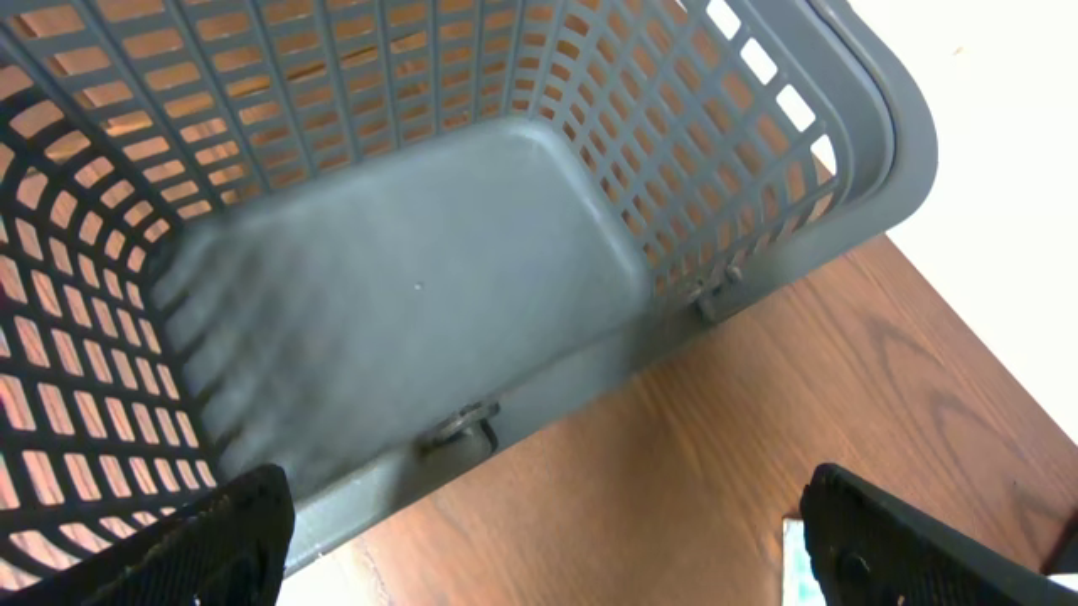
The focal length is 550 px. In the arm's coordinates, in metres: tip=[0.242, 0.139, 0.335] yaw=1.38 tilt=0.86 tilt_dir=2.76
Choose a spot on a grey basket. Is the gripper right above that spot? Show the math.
Grey basket: pixel (421, 288)
Where the gripper would land: (440, 518)
Offset right in the image ~ -0.030 m
Offset up in the image ~ 0.175 m
Image right, in the arm's axes = (cos(yaw), sin(yaw)) = (cos(1.38), sin(1.38)) = (0.190, 0.982)
Image up, in the arm's axes = (-sin(yaw), cos(yaw)) = (-0.982, 0.190)
Move = offset right * image right + offset up * image up = -0.030 * (0.190, 0.982) + 0.175 * (-0.982, 0.190) = (-0.178, 0.004) m
Goal = tip + move = (0.242, 0.139) + (-0.178, 0.004) = (0.064, 0.143) m
Distance to move = sqrt((-0.178)**2 + 0.004**2) = 0.178 m
Lined up (within 0.02 m)? 0.178 >= 0.02, so no
